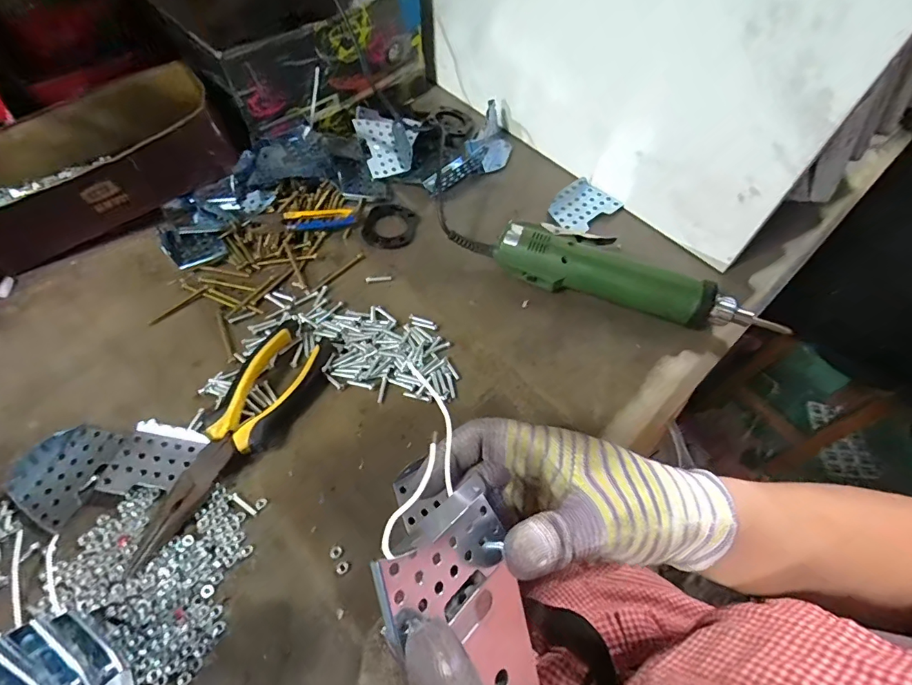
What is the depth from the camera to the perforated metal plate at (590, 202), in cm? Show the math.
Edges: (554, 224), (603, 191)
Actual span parallel to the image plane ≈ 6.1 cm
Span in pixels = sqrt((603 - 554)^2 + (224 - 191)^2) = 59 px
Focal length ≈ 450 px
Distance from the camera = focal length * actual span / span in pixels = 450 * 6.1 / 59 = 46.5 cm
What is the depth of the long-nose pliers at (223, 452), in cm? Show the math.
Edges: (330, 343), (125, 577)
Actual span parallel to the image plane ≈ 22.4 cm
Span in pixels = sqrt((330 - 125)^2 + (577 - 343)^2) = 311 px
Distance from the camera = focal length * actual span / span in pixels = 450 * 22.4 / 311 = 32.4 cm
